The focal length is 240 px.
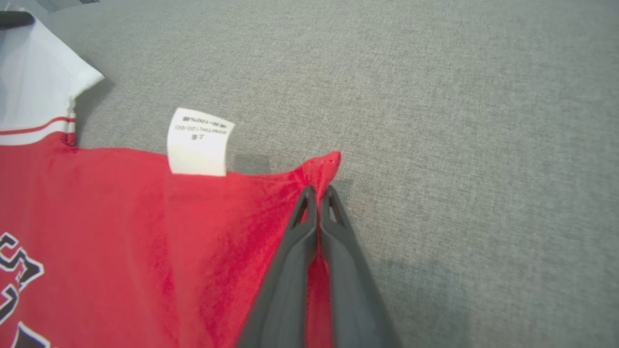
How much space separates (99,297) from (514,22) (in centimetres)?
29.0

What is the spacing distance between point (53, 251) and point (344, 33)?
237 millimetres

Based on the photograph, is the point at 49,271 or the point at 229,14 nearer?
the point at 49,271

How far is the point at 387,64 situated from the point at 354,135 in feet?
0.183

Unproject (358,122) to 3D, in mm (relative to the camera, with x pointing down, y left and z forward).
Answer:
(-27, -27, 134)

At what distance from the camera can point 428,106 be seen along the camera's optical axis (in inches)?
5.11

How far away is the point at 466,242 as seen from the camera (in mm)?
100

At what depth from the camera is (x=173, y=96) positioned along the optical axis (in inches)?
6.92

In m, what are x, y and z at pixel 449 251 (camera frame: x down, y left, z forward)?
(0.034, -0.059, 0.100)

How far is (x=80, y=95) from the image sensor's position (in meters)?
0.208

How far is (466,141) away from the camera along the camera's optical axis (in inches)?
4.62

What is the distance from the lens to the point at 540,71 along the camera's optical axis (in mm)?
126

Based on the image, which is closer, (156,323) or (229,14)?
(156,323)

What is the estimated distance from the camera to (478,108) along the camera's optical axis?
12.4 cm

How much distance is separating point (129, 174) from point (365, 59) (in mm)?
166

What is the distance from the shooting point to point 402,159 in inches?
4.72

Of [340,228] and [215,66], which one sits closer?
[340,228]
